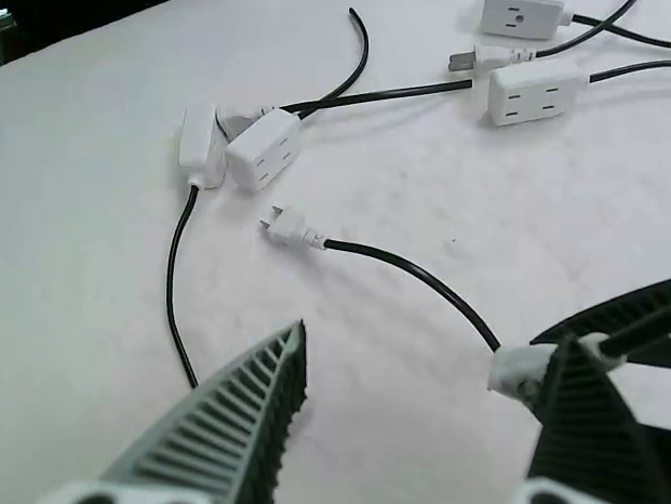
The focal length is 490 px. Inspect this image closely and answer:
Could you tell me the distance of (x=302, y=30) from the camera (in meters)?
0.36

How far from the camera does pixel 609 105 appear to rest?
11.19 inches

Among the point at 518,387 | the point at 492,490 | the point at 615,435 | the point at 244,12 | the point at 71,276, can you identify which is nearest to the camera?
the point at 615,435

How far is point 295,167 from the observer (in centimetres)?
30.7

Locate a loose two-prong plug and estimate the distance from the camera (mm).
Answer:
[285,222], 285 mm

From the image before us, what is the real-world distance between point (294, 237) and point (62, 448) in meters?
0.16

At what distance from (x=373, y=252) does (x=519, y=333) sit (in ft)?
0.26

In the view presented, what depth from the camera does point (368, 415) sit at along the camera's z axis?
23.3cm

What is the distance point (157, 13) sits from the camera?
1.321 feet

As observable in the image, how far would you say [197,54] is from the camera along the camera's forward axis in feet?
1.22

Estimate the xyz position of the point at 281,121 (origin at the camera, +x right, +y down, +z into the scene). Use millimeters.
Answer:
(-33, -80, 301)

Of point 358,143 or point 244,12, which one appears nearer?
point 358,143

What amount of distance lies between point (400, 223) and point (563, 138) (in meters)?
0.10

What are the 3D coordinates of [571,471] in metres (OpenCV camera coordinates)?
(0.039, 0.036, 0.081)

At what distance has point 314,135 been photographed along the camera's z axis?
315 millimetres

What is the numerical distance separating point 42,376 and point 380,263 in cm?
19.9

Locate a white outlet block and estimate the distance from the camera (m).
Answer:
[264, 147], 0.292 m

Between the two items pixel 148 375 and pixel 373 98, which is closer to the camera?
pixel 148 375

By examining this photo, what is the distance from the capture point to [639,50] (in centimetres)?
29.8
